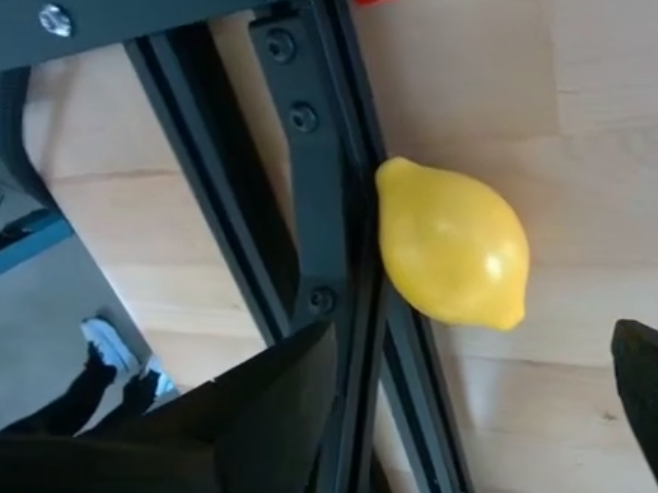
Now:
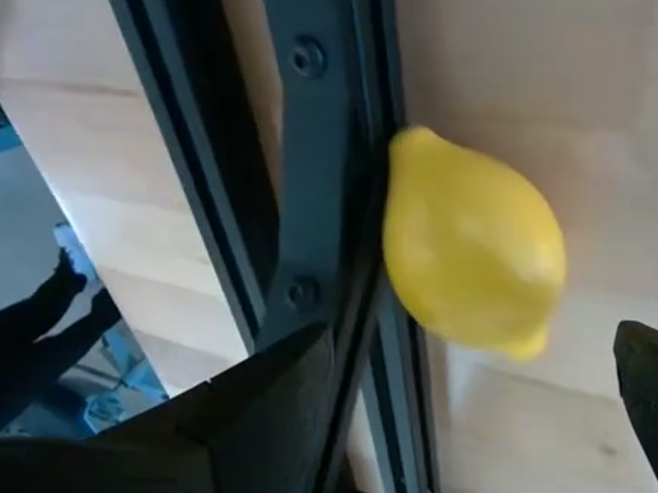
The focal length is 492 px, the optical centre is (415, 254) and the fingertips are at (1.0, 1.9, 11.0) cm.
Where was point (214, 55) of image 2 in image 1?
[231, 129]
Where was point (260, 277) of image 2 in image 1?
[286, 303]
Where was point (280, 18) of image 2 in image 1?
[279, 92]
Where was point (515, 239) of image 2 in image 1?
[485, 232]
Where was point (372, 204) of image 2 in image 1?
[368, 226]
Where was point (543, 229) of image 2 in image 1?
[506, 221]
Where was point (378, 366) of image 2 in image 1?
[395, 367]
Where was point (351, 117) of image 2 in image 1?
[343, 159]
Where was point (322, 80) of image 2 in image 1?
[317, 133]
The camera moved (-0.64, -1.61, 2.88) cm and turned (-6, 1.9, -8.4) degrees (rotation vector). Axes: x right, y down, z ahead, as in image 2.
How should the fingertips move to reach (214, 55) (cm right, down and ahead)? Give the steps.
Same point in image 1: (231, 129)
Lens distortion: small, but the parallax is too slight for a reliable depth
Depth by eye ≈ 13.5 cm
Right of the camera = (x - centre x) * depth / focal length = (214 - 415) * 13.5 / 492 = -5.5 cm
Down from the camera = (y - centre y) * depth / focal length = (55 - 254) * 13.5 / 492 = -5.5 cm
Offset = (right, down, depth) - fingertips = (-5.5, -5.5, 13.5) - (1.0, 1.9, 11.0) = (-6.5, -7.4, 2.5) cm
Between the fingers? no
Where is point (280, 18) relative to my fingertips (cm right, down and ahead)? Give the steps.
Same point in image 1: (279, 92)
Lens distortion: small
With the camera's turn undone = (279, 92) rotated by (6, -1.9, 8.4) degrees = (285, 10)
Parallax in y = 10 - 18 = -8 px, too small to triangulate
Depth by eye ≈ 9.6 cm
Right of the camera = (x - centre x) * depth / focal length = (280 - 415) * 9.6 / 492 = -2.6 cm
Down from the camera = (y - centre y) * depth / focal length = (18 - 254) * 9.6 / 492 = -4.6 cm
Offset = (right, down, depth) - fingertips = (-2.6, -4.6, 9.6) - (1.0, 1.9, 11.0) = (-3.6, -6.5, -1.4) cm
Between the fingers? no
